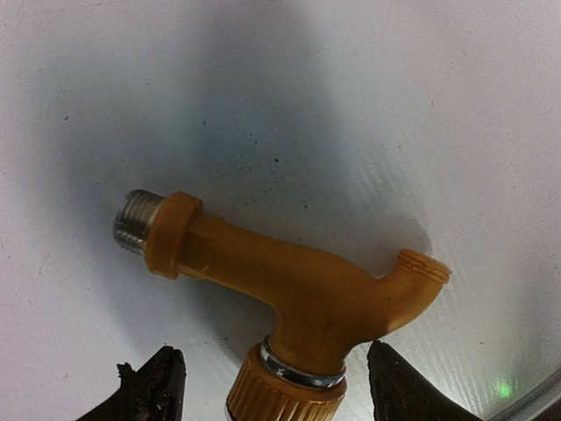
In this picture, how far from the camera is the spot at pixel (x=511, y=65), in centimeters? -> It's 8.8 centimeters away.
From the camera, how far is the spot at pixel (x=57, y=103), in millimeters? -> I'd say 101 millimeters.
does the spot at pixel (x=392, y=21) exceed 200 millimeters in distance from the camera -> no
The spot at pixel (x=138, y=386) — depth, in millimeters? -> I'd say 66 millimeters.
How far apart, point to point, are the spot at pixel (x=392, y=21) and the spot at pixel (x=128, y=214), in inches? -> It comes to 4.5 inches.
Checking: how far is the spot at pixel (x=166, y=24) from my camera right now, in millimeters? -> That's 94 millimeters.
